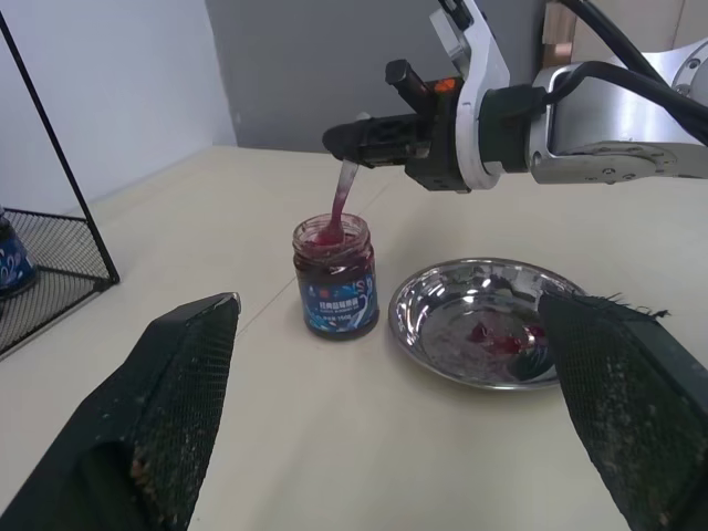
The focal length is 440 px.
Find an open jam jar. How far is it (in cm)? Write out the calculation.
Location: (334, 276)
Edge pixels: (299, 280), (374, 273)
Apparent span = sqrt((374 - 299)^2 + (280 - 273)^2) = 75 px
Real span ≈ 5.2 cm
Depth = focal length * real span / apparent span = 440 * 5.2 / 75 = 30.5 cm
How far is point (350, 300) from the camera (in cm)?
29.9
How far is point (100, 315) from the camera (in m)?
0.382
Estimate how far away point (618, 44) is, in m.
0.190
